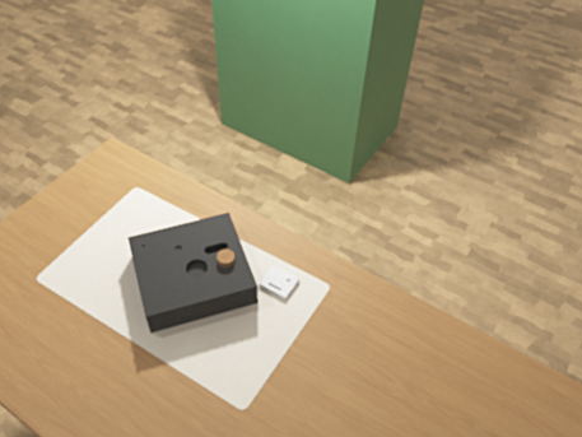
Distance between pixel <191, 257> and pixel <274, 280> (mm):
169 mm
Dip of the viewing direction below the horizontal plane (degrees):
49 deg
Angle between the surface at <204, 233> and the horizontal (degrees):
0 deg
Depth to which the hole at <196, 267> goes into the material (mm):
12 mm
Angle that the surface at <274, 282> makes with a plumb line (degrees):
87 deg
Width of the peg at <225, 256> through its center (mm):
34 mm
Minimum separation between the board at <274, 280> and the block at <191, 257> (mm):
13 mm
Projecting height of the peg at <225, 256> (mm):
14 mm
